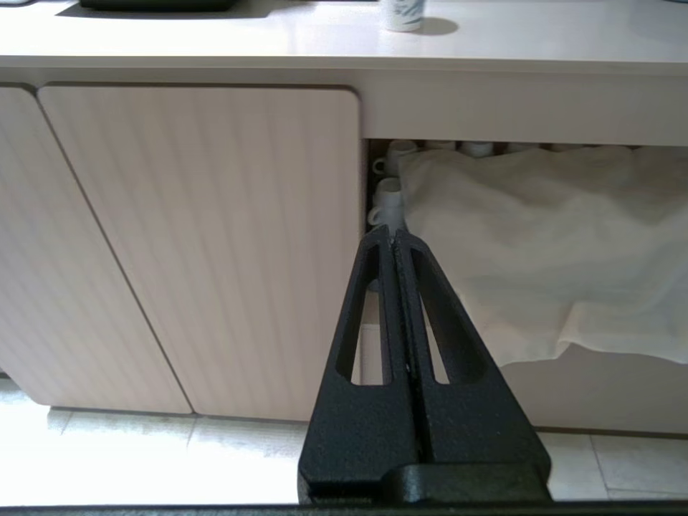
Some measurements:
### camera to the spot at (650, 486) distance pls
Depth: 103.6 cm.

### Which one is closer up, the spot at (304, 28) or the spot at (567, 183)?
The spot at (304, 28), I think.

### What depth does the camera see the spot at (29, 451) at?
The spot at (29, 451) sits about 114.9 cm away.

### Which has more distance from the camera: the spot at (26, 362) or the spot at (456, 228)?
The spot at (26, 362) is the more distant one.

